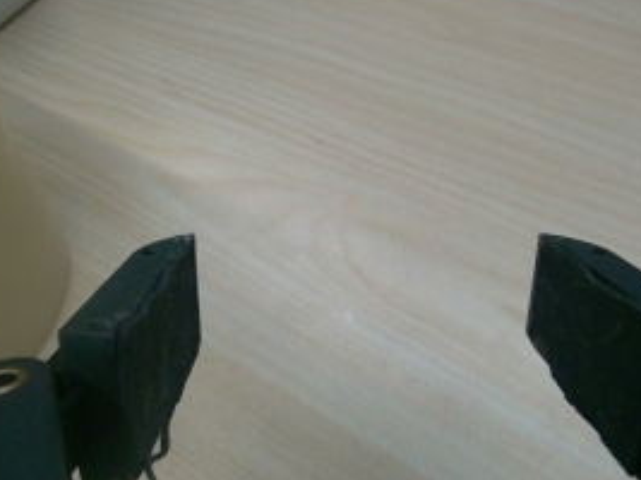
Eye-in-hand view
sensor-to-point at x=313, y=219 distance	22.3 centimeters.
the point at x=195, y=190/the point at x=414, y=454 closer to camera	The point at x=414, y=454.
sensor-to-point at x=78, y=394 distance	6.6 centimeters.
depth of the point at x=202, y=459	16.7 centimeters.
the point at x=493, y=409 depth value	17.5 centimeters.
